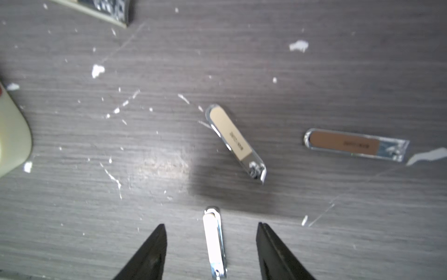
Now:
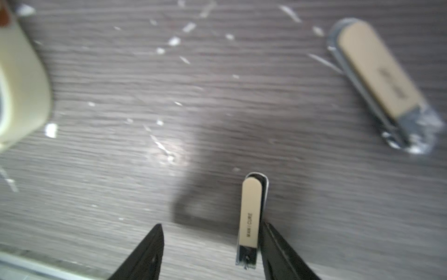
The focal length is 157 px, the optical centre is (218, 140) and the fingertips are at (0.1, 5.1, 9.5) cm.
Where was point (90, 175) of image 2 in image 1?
[58, 200]
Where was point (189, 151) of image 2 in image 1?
[131, 180]
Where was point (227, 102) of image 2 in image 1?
[153, 148]
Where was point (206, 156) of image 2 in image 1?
[144, 183]
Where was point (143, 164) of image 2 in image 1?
[100, 190]
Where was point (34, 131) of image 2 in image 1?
[15, 168]
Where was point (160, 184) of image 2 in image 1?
[113, 204]
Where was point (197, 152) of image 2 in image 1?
[137, 181]
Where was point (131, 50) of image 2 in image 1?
[88, 114]
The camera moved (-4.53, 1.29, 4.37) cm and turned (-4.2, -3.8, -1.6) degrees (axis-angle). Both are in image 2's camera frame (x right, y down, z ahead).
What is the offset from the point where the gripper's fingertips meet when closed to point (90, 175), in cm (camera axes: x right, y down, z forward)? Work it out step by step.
Match in image 1: (58, 200)
Lens distortion: small
With the camera's turn undone = (58, 200) rotated by (4.2, 3.8, 1.6) degrees = (80, 180)
Parallax in x = 80 - 90 = -10 px
Pixels from centre = 80 - 218 = -138 px
Depth = (focal length · move right - pixels from centre · move ahead) / parallax = (157 · (-4.53) - (-138) · 4.37) / (-10) = (-711.21 - (-603.06)) / (-10) = -108.15 / (-10) = 10.8 cm
Right of the camera = (x - centre x) · depth / focal length = (90 - 218) · 10.8 / 157 = -8.8 cm
Down from the camera = (y - centre y) · depth / focal length = (175 - 140) · 10.8 / 157 = 2.4 cm
Offset = (right, down, depth) - fingertips = (-8.8, 2.4, 10.8) - (0.1, 5.1, 9.5) = (-8.9, -2.7, 1.3) cm
Would closing now pinch that exact spot? no
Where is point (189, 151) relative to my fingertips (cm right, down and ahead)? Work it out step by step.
Match in image 1: (131, 180)
Lens distortion: small
With the camera's turn undone = (131, 180) rotated by (4.2, 3.8, 1.6) degrees = (144, 165)
Parallax in x = 144 - 189 = -45 px
Pixels from centre = 144 - 218 = -74 px
Depth = (focal length · move right - pixels from centre · move ahead) / parallax = (157 · (-4.53) - (-74) · 4.37) / (-45) = (-711.21 - (-323.38)) / (-45) = -387.83 / (-45) = 8.6 cm
Right of the camera = (x - centre x) · depth / focal length = (189 - 218) · 8.6 / 157 = -1.6 cm
Down from the camera = (y - centre y) · depth / focal length = (151 - 140) · 8.6 / 157 = 0.6 cm
Offset = (right, down, depth) - fingertips = (-1.6, 0.6, 8.6) - (0.1, 5.1, 9.5) = (-1.7, -4.5, -0.9) cm
Would closing now pinch that exact spot? no
